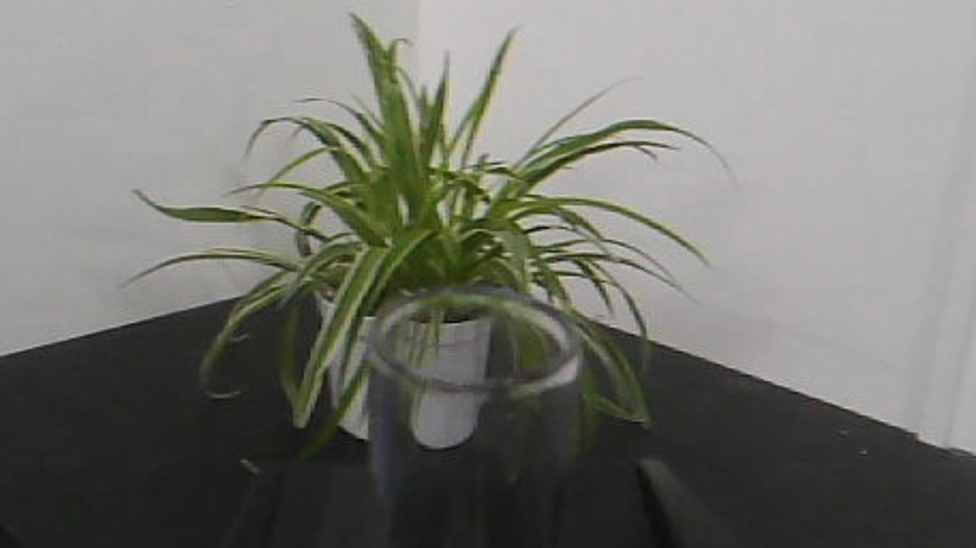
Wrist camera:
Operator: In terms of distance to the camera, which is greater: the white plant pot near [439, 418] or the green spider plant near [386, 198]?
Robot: The green spider plant.
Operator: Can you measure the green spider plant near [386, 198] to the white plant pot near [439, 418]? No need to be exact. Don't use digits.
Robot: Eight hundred fifty-two millimetres.
